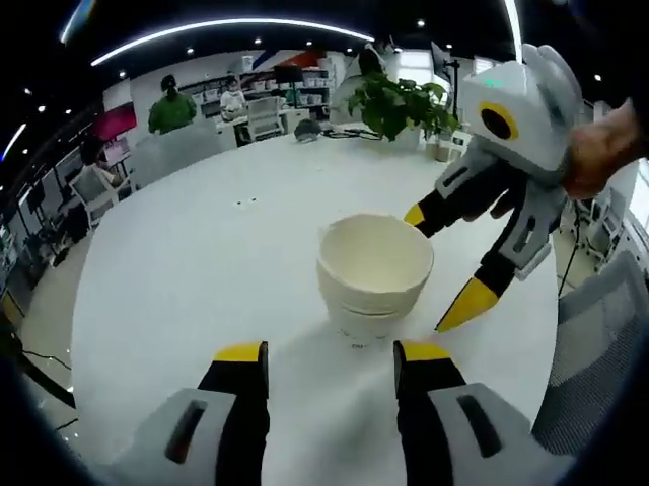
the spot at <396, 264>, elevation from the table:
9.4 cm
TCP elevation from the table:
8.3 cm
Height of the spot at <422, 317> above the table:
0.0 cm
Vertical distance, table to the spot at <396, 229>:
11.1 cm
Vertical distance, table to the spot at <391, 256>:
9.6 cm
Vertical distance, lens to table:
20.1 cm
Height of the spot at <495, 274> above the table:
11.4 cm
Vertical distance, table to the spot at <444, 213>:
11.4 cm
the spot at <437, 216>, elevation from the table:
11.1 cm
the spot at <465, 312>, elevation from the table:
8.8 cm
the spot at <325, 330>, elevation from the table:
0.0 cm
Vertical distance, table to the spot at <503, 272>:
11.7 cm
